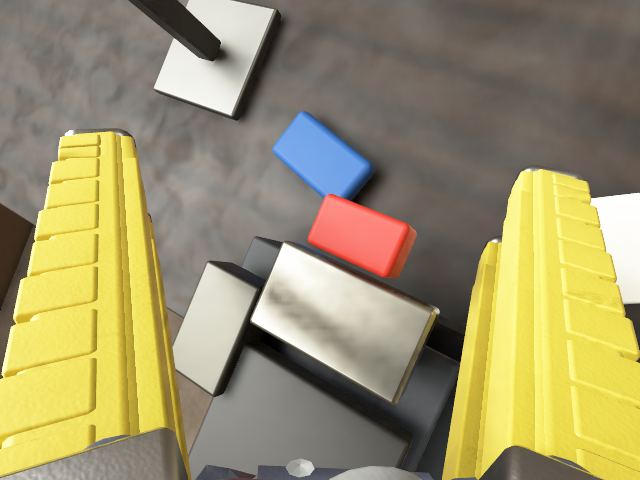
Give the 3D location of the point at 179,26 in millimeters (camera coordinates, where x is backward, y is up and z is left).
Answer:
(-224, 116, 76)

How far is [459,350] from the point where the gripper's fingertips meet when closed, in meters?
0.080

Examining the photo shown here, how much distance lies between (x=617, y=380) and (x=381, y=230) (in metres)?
0.069

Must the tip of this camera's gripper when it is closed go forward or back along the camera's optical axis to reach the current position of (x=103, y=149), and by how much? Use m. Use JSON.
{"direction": "back", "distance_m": 0.030}

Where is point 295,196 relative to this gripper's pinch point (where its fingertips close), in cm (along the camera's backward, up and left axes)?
(-8.8, 1.1, 1.6)

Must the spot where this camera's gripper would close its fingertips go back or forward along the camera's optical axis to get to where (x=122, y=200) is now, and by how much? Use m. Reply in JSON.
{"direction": "back", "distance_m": 0.046}

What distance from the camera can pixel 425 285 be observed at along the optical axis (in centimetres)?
20.3

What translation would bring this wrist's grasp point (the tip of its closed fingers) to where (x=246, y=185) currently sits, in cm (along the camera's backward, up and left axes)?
(-10.0, 1.9, 4.6)

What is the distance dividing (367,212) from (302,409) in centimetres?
8.4

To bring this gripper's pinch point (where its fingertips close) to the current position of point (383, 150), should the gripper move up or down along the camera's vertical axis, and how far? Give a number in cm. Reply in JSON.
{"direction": "up", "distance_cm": 3.4}

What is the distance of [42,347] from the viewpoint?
6.6cm

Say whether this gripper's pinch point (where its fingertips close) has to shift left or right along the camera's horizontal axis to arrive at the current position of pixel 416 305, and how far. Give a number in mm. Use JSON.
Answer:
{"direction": "right", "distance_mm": 30}

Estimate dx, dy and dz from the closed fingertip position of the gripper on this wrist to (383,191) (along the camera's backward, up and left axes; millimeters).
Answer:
(-69, 12, -31)

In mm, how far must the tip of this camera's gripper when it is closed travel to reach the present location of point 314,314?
41

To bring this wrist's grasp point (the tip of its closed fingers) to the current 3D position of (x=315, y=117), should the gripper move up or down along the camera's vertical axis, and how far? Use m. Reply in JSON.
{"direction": "up", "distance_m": 0.056}

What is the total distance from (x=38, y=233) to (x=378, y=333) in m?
0.100

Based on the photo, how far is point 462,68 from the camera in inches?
8.17

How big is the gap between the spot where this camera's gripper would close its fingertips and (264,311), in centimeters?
4.7

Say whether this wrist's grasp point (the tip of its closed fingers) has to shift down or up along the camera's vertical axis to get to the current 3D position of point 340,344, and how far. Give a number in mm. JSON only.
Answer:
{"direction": "down", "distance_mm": 50}

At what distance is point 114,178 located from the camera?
0.106 m
